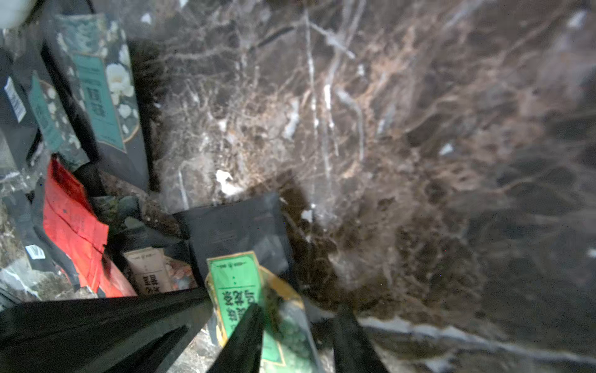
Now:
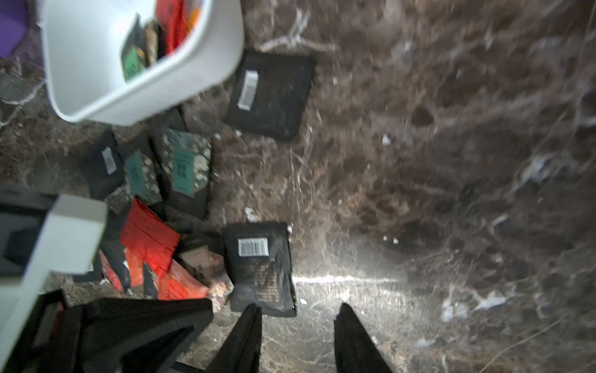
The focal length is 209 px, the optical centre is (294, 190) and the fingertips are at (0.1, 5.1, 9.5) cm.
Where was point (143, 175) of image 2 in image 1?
[52, 118]
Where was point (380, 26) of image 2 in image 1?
out of view
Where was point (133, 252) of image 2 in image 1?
[57, 245]
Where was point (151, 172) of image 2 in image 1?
[60, 111]
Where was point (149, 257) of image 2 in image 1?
[75, 256]
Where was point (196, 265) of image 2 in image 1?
[147, 274]
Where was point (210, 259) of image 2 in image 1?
[167, 268]
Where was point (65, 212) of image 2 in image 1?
out of view
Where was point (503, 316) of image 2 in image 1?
out of view
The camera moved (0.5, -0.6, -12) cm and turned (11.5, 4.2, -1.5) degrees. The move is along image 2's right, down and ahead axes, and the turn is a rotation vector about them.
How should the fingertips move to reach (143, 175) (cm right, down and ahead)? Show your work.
In image 1: (52, 118)
Lens distortion: small
Corrected for the turn = (52, 118) rotated by (-11.5, -4.2, 1.5) degrees = (29, 151)
Parallax in x = 29 - 143 = -114 px
Pixels from centre = 29 - 294 = -265 px
Depth = (focal length · move right - pixels from centre · move ahead) / parallax = (209 · 0.5 - (-265) · (-12)) / (-114) = (104.5 - 3180) / (-114) = -3075.5 / (-114) = 27.0 cm
Right of the camera ≈ -19.7 cm
Down from the camera ≈ -1.9 cm
Offset = (right, down, depth) - fingertips = (-19.7, -1.9, 27.0) - (0.1, 5.1, 9.5) = (-19.8, -7.0, 17.5) cm
Between the fingers? no
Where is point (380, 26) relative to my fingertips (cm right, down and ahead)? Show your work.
In image 1: out of view, so can't triangulate
Depth by eye ≈ 17.6 cm
Right of the camera ≈ 7.2 cm
Down from the camera ≈ -12.9 cm
Offset = (right, down, depth) - fingertips = (7.2, -12.9, 17.6) - (0.1, 5.1, 9.5) = (7.1, -18.0, 8.1) cm
Between the fingers? no
